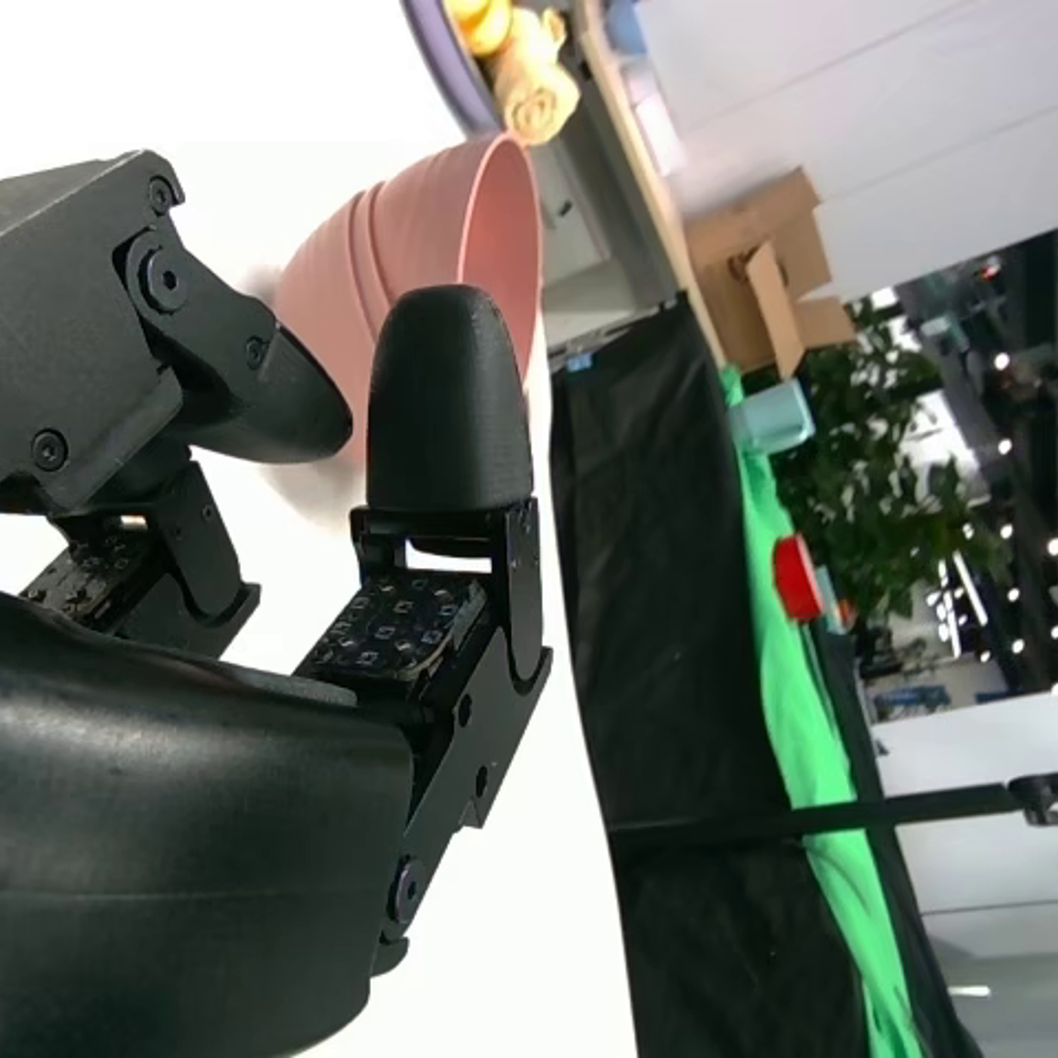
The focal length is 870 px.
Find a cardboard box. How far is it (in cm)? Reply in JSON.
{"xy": [759, 252], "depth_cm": 206.6}
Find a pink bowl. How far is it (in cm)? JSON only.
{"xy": [459, 214], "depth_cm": 29.0}
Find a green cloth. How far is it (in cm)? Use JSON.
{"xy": [807, 743], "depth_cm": 89.4}
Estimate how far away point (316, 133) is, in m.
0.474
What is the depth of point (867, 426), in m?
3.768
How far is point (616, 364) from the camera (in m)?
1.176
